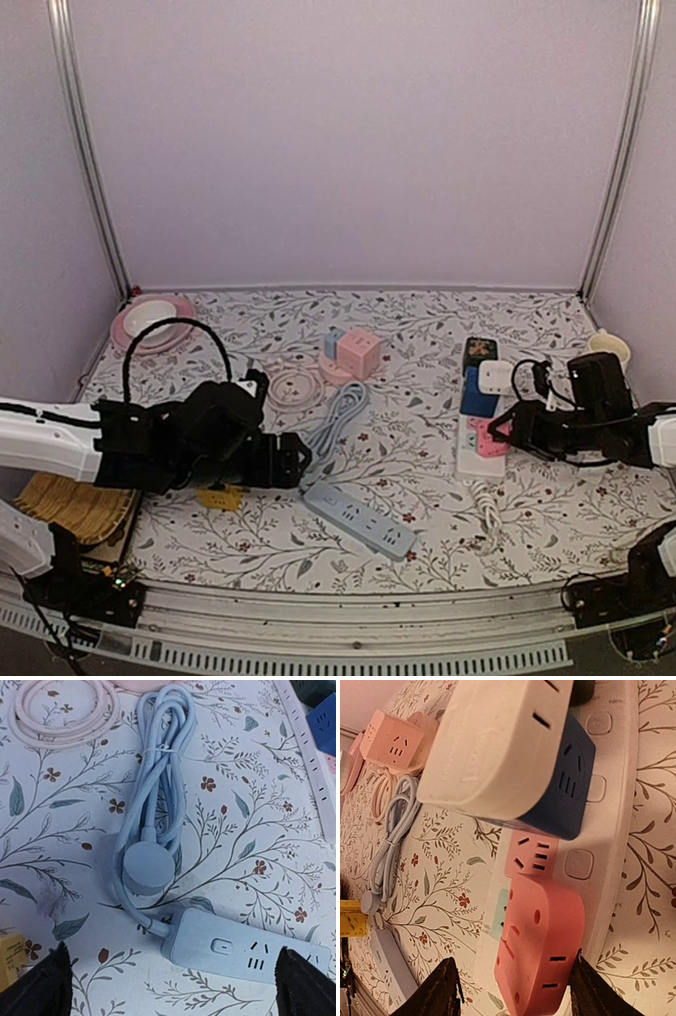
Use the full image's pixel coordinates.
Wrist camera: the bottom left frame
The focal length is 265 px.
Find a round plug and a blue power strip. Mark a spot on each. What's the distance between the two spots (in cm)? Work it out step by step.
Round plug: pixel (147, 867), depth ≈ 17.5 cm
Blue power strip: pixel (238, 947), depth ≈ 18.8 cm
Gap in the image plane ≈ 9.4 cm
Depth gap = 18.8 - 17.5 = 1.3 cm
Straight-line distance = sqrt(gap in the image plane^2 + depth gap^2) = sqrt(9.4^2 + 1.3^2) = 9.5 cm
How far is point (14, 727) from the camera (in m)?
0.197
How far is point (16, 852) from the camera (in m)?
0.177
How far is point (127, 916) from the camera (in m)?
0.194
